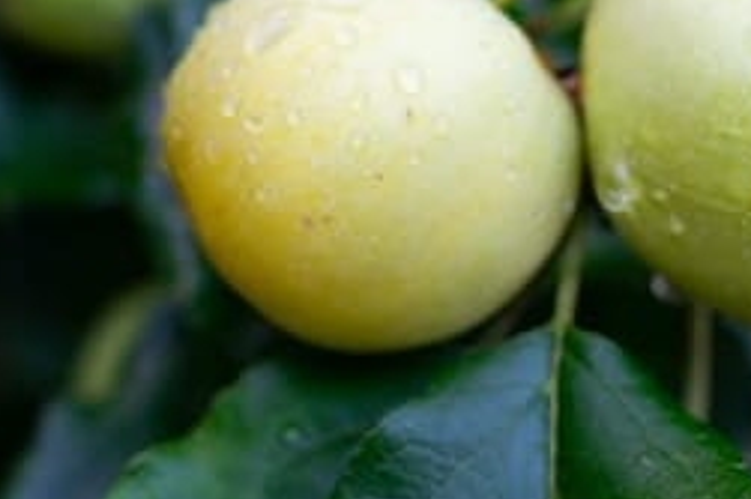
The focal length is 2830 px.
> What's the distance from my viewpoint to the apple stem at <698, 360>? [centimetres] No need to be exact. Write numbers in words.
thirty-four centimetres
